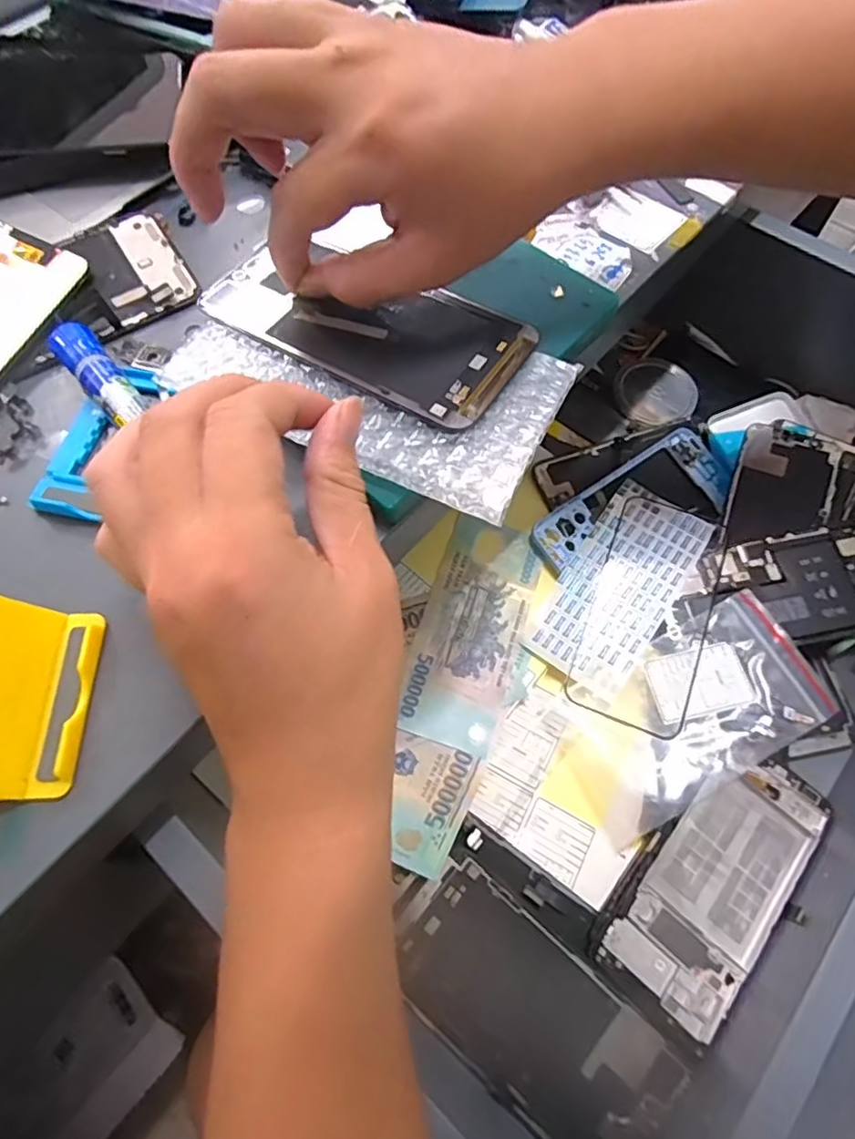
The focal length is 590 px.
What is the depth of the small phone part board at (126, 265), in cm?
32.4
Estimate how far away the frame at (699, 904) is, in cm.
32.4
